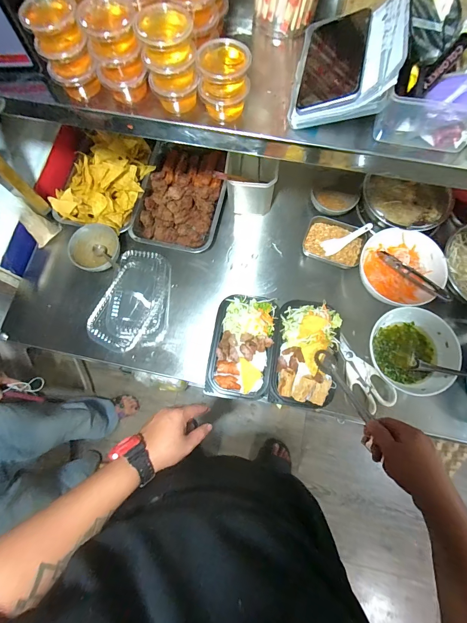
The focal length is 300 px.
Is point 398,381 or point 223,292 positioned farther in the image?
point 223,292

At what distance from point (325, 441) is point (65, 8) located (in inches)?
60.12

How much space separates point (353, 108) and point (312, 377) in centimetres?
42.9

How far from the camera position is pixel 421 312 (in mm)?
656

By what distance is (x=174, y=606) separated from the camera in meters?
0.235

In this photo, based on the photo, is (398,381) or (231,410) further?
(231,410)

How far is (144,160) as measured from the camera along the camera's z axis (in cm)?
77.2

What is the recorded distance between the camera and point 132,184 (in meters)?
0.733

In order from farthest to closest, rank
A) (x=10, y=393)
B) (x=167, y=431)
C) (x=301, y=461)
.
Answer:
(x=301, y=461) > (x=10, y=393) > (x=167, y=431)

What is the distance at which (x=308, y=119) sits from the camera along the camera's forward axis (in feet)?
1.202

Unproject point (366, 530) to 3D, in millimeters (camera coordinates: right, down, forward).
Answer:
(549, 901, 1251)

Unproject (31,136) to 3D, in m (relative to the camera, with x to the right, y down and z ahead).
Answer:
(-0.491, -0.427, 0.740)

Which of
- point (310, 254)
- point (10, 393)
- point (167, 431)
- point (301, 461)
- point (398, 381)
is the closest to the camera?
point (167, 431)

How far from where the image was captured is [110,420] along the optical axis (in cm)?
135.0

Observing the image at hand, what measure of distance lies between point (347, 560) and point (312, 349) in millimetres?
1197

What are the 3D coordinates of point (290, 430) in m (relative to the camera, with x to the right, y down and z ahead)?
(0.263, 0.548, 1.402)

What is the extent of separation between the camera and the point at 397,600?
1.134 metres

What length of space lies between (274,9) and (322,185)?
0.386 meters

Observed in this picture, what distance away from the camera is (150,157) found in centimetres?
78.0

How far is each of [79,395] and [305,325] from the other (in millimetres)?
1134

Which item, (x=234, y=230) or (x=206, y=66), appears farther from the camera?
(x=234, y=230)

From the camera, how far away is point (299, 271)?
75.9 cm

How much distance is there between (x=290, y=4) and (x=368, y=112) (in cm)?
19.6
